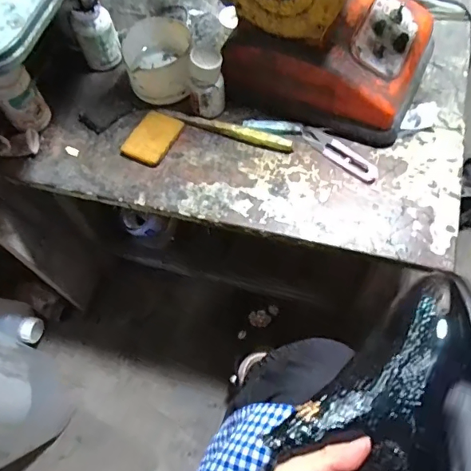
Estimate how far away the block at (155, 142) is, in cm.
55.8
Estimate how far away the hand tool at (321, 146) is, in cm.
54.7
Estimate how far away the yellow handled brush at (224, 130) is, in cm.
55.9
